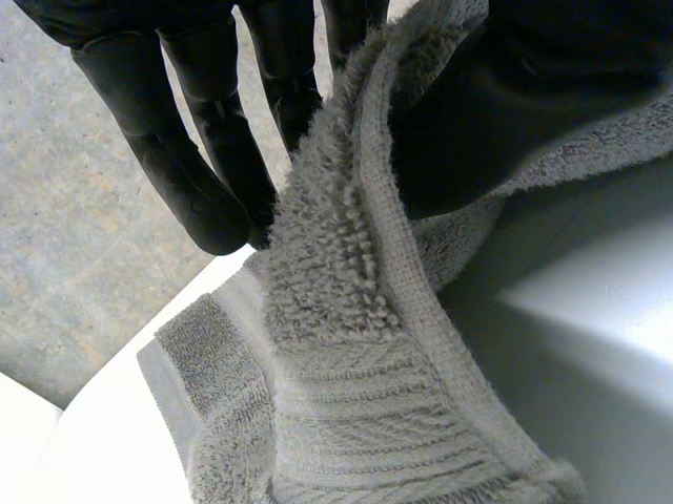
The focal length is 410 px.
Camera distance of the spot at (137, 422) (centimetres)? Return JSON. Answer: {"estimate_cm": 41.7}
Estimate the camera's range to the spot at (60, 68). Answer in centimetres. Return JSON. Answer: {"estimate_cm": 54.5}
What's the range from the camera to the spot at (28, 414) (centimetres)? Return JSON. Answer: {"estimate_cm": 55.0}
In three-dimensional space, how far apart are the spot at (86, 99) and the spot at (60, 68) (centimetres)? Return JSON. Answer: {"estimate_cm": 4.5}
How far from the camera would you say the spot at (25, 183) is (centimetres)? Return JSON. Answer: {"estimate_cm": 55.5}
